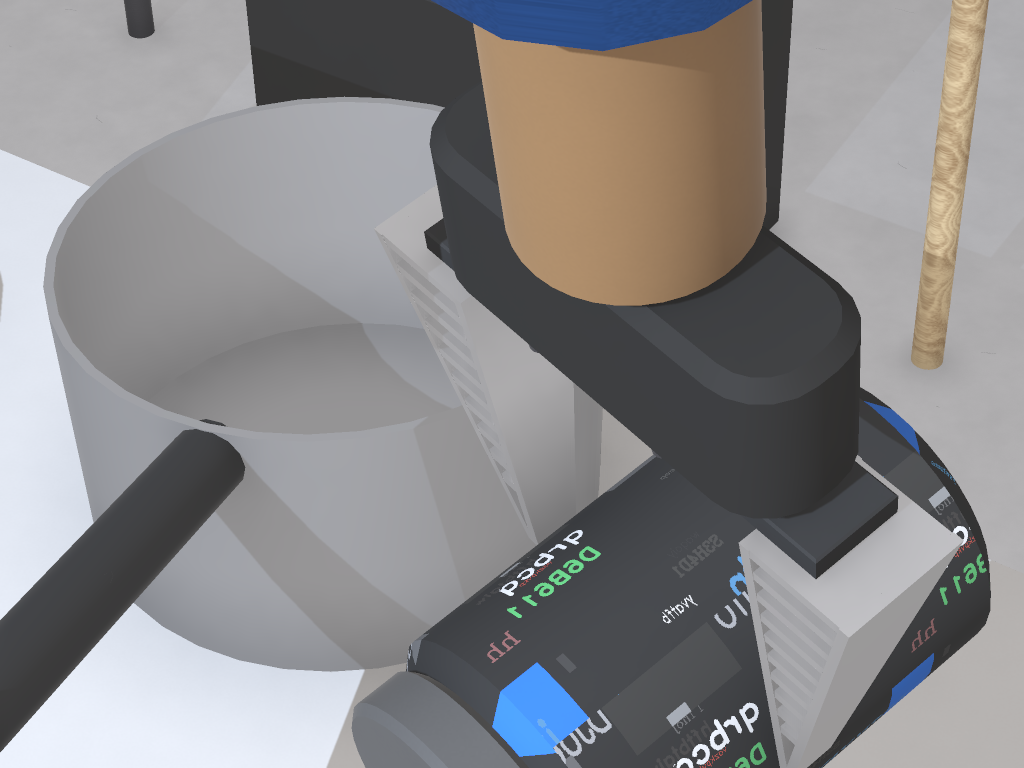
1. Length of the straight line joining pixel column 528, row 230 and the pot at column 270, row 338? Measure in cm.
45.3 centimetres
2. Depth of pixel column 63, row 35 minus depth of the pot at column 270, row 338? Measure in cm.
171.3 centimetres
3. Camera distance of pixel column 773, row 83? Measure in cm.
214.9 centimetres
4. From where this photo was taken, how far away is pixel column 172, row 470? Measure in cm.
65.0 centimetres
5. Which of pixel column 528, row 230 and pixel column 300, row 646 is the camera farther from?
pixel column 300, row 646
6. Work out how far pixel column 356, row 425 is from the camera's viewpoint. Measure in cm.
80.6 centimetres
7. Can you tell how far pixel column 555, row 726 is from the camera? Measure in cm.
48.5 centimetres
